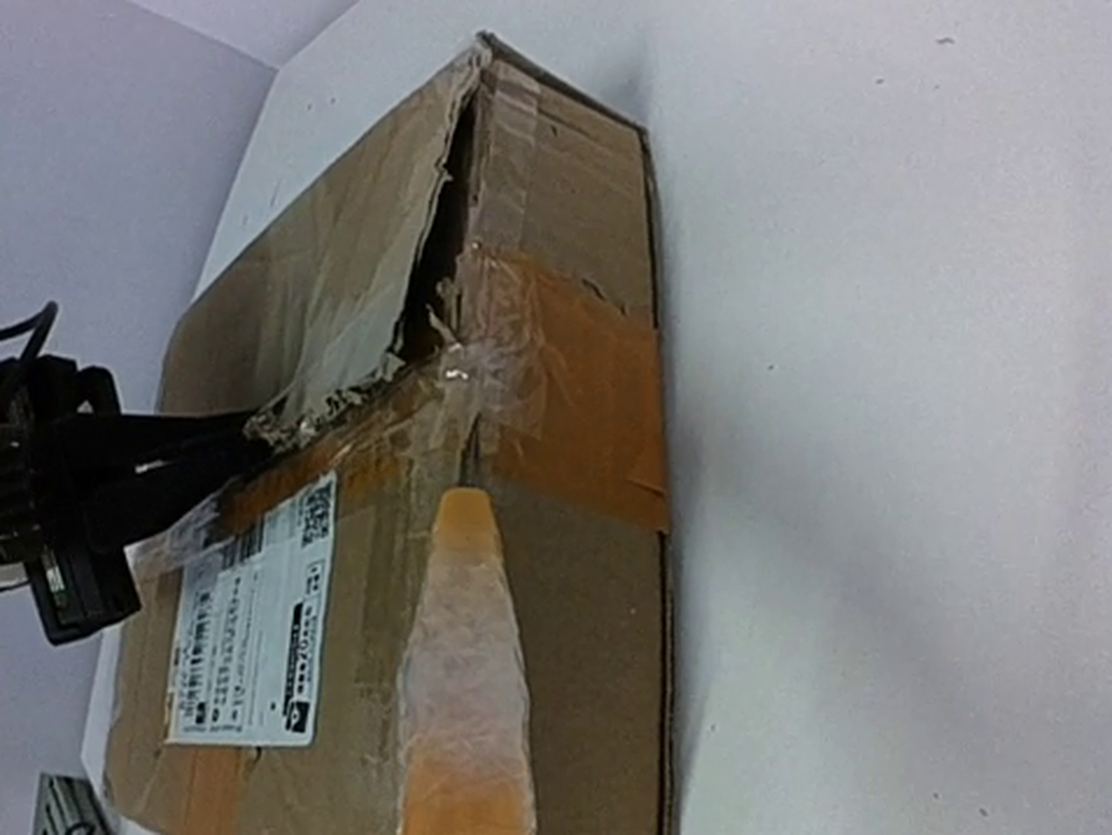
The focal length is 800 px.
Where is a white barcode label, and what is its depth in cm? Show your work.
Position in the image: (248, 637)
Endpoints: (238, 744), (260, 521)
Span in the image = √((260 − 238)² + (744 − 521)²) = 224 px
True span ≈ 7.0 cm
Depth = focal length × true span ÷ span in the image = 800 × 7.0 ÷ 224 = 25.0 cm
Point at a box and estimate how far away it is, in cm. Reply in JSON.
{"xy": [434, 325], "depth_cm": 19.0}
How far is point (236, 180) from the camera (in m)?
0.701
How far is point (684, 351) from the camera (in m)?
0.222
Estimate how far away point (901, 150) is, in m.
0.175
